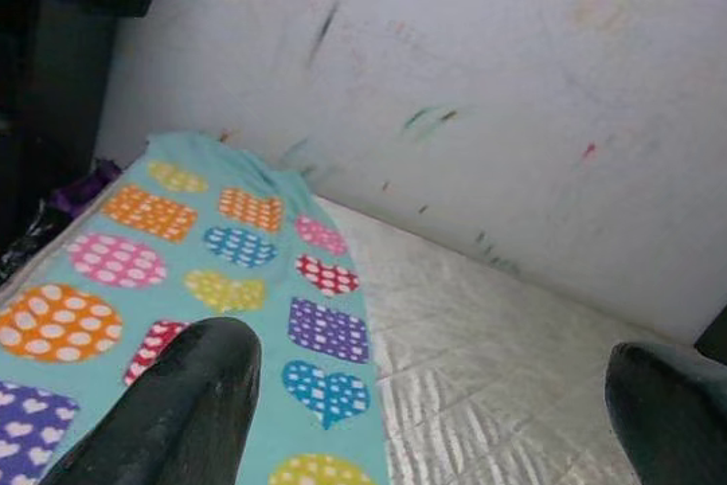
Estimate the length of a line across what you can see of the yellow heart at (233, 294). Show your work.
Real size ≈ 11.0 cm
Edge pixels: (186, 286), (263, 300)
Apparent size = √((263 − 186)² + (300 − 286)²) = 78 px
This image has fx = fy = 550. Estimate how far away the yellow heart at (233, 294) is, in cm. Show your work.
Distance from the camera = focal length × real size ÷ apparent size = 550 × 11.0 ÷ 78 = 77.6 cm
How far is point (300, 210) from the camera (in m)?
1.155
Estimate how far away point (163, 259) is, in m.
0.795
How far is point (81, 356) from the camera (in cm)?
58.6
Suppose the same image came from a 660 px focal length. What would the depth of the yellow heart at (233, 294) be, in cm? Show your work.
Distance from the camera = focal length × real size ÷ apparent size = 660 × 11.0 ÷ 78 = 93.1 cm
